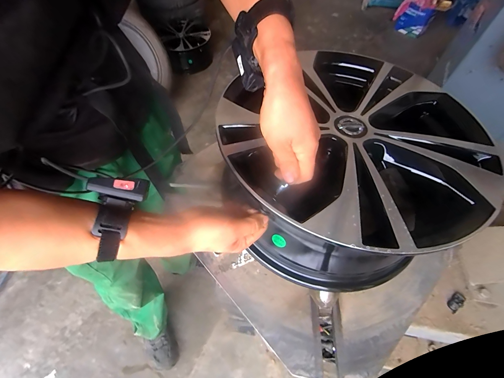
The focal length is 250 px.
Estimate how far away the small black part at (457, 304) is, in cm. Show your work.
Opposite edges: (448, 308), (463, 294)
True span ~ 5.0 cm
Span in pixels = sqrt((463 - 448)**2 + (308 - 294)**2) = 21 px
Distance = focal length * true span / span in pixels = 250 * 5.0 / 21 = 59.5 cm
